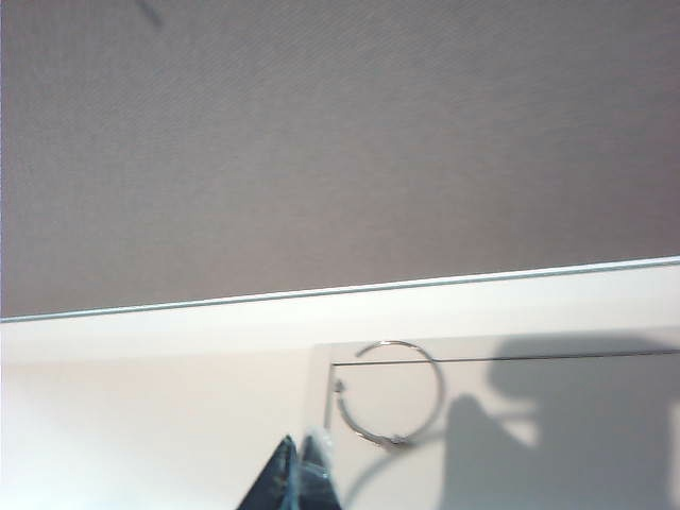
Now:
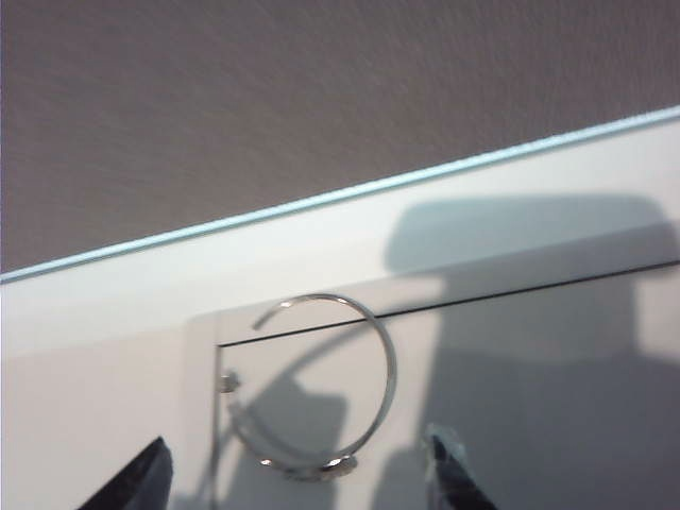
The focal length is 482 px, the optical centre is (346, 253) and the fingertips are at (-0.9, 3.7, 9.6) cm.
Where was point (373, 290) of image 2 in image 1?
[436, 344]
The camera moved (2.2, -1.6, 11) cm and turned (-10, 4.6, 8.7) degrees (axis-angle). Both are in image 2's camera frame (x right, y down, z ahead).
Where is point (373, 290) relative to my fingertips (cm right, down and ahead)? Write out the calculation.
Match in image 1: (436, 344)
Lens distortion: small
Corrected for the turn = (436, 344) rotated by (10, -4.6, -8.7) degrees = (402, 247)
Disparity in y = 247 - 290 = -43 px
Pixels from centre = 247 - 253 = -6 px
Depth = (focal length · move down - pixels from centre · move ahead) / disparity = (482 · (-1.6) - (-6) · 11) / (-43) = (-771.2 - (-66)) / (-43) = -705.2 / (-43) = 16.4 cm
Right of the camera = (x - centre x) · depth / focal length = (373 - 346) · 16.4 / 482 = 0.9 cm
Down from the camera = (y - centre y) · depth / focal length = (290 - 253) · 16.4 / 482 = 1.3 cm
From the fingertips = (right, down, depth) - fingertips = (0.9, 1.3, 16.4) - (-0.9, 3.7, 9.6) = (1.8, -2.4, 6.8) cm
Between the fingers? no
